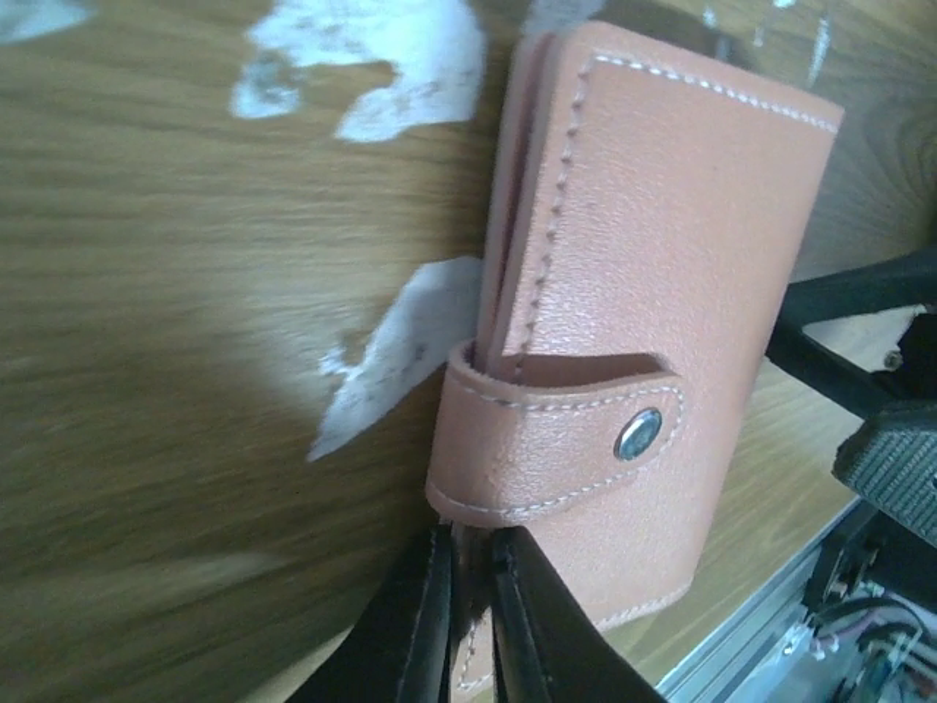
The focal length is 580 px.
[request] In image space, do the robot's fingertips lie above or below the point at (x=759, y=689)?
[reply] above
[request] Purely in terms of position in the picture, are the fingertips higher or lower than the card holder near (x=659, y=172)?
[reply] lower
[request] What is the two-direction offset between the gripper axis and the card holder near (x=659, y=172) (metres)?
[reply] right: 0.02, up: 0.06
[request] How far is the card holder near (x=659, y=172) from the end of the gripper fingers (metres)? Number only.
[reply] 0.07
